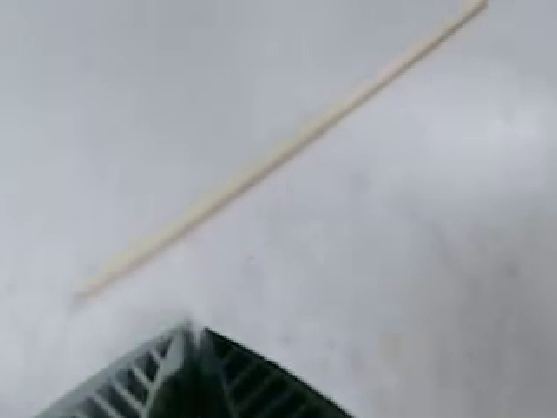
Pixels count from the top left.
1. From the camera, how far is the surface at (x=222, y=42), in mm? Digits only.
315
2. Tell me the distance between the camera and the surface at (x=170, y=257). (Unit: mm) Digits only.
258
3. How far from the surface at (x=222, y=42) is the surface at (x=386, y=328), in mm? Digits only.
142
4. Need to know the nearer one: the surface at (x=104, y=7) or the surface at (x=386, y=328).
surface at (x=386, y=328)
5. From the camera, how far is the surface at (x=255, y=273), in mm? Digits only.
250
